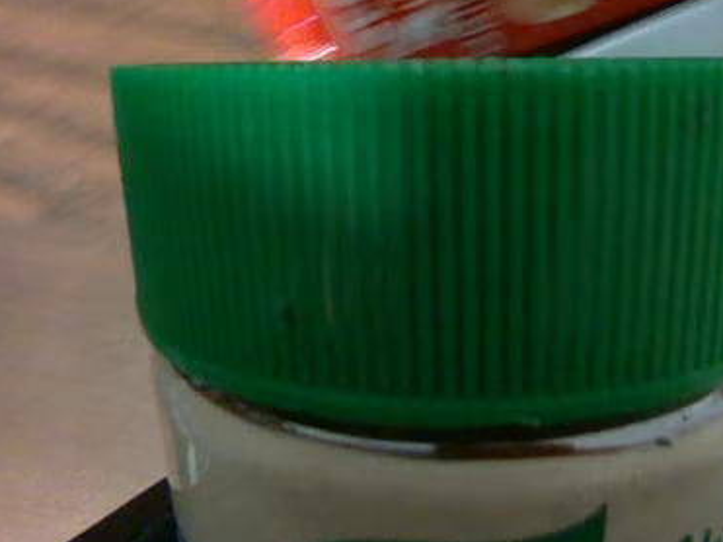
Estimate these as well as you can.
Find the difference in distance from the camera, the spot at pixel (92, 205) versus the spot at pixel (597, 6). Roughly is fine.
2 inches.
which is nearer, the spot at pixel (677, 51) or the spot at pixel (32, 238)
The spot at pixel (677, 51).
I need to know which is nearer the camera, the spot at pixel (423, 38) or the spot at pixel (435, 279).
The spot at pixel (435, 279).
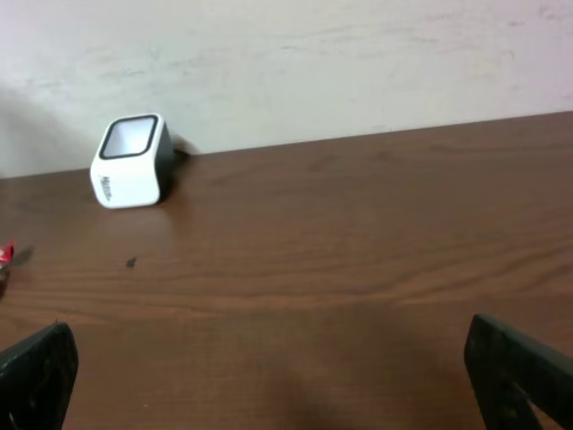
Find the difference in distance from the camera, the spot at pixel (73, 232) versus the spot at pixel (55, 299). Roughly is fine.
4 inches.
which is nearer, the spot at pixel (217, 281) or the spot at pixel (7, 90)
The spot at pixel (217, 281).
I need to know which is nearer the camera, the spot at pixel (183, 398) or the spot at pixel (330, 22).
The spot at pixel (183, 398).
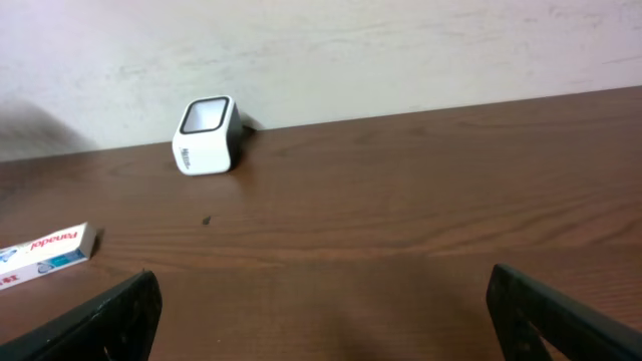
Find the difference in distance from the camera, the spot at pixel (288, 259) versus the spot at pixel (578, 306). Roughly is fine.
10 inches.
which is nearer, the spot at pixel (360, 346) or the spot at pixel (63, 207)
The spot at pixel (360, 346).
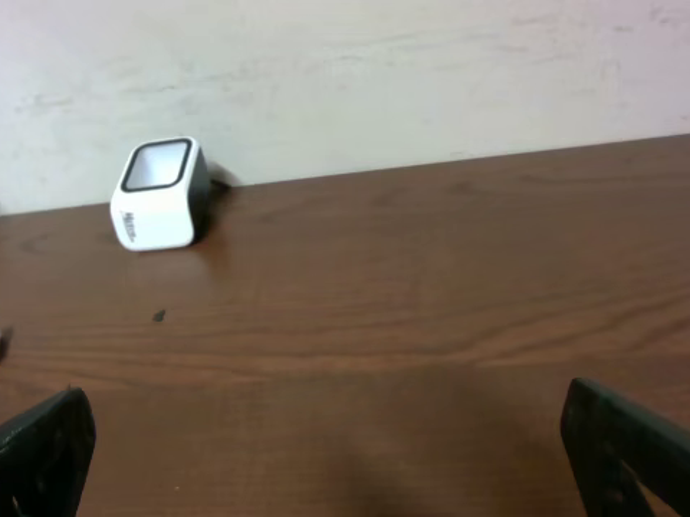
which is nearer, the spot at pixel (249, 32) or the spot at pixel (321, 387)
The spot at pixel (321, 387).
